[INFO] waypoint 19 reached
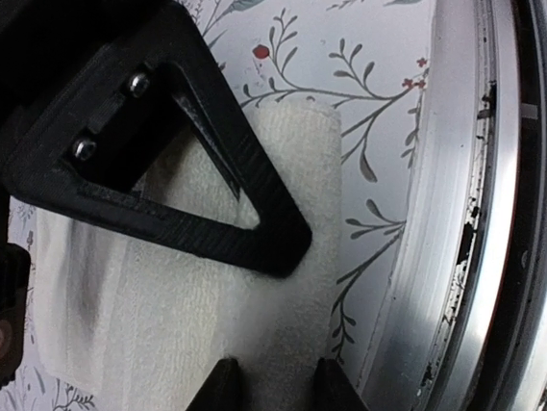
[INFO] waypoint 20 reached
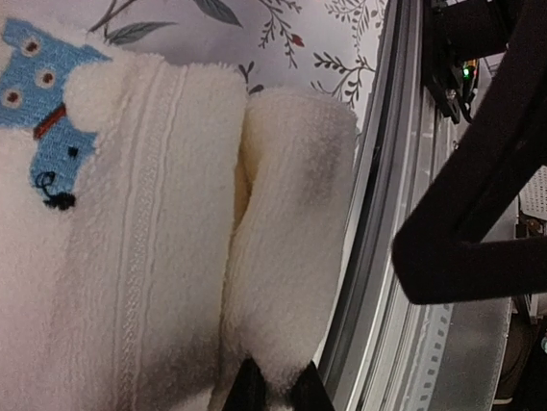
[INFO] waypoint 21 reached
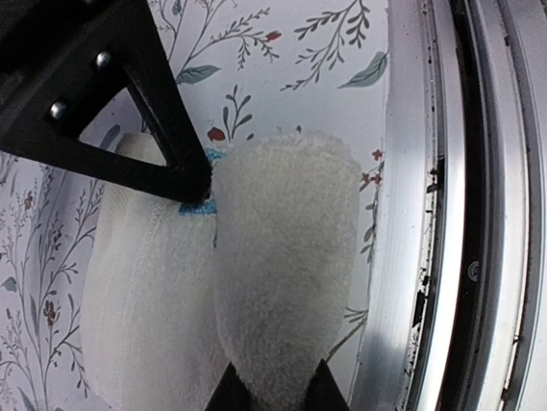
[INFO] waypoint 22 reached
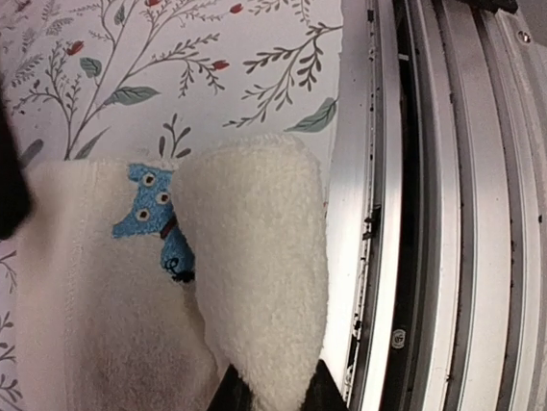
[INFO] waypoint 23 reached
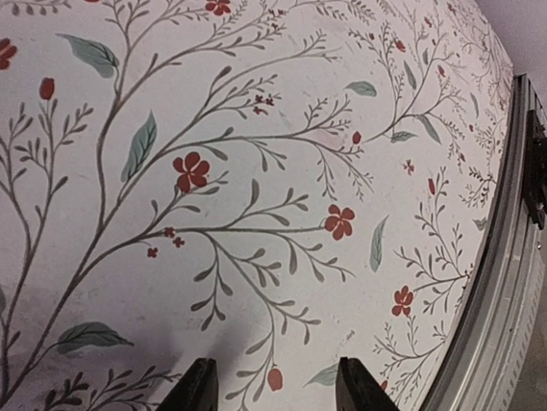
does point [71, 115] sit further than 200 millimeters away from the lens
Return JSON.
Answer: {"estimate": false}
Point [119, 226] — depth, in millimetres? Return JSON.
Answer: {"estimate_mm": 106}
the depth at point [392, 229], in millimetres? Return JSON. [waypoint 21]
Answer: {"estimate_mm": 120}
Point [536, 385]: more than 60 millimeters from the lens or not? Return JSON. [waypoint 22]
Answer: {"estimate": true}
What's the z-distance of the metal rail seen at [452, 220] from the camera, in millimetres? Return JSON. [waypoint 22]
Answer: {"estimate_mm": 126}
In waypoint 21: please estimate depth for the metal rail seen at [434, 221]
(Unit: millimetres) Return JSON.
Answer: {"estimate_mm": 131}
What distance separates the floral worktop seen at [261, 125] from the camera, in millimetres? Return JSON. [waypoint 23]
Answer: {"estimate_mm": 141}
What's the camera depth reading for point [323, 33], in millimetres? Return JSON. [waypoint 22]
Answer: {"estimate_mm": 155}
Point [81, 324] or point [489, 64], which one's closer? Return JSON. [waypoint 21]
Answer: {"estimate": "point [489, 64]"}
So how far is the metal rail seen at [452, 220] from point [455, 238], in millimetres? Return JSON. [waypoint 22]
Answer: {"estimate_mm": 8}
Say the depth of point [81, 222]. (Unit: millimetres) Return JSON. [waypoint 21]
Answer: {"estimate_mm": 172}
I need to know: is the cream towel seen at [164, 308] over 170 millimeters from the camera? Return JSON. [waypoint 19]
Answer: {"estimate": false}
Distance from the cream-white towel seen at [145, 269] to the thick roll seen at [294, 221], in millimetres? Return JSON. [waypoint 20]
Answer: {"estimate_mm": 41}
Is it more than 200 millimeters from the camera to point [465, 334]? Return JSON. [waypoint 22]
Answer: {"estimate": false}
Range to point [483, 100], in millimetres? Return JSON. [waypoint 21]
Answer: {"estimate_mm": 127}
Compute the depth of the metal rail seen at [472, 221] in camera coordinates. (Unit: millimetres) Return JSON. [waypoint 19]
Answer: {"estimate_mm": 105}
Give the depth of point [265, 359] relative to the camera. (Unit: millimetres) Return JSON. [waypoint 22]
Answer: {"estimate_mm": 75}
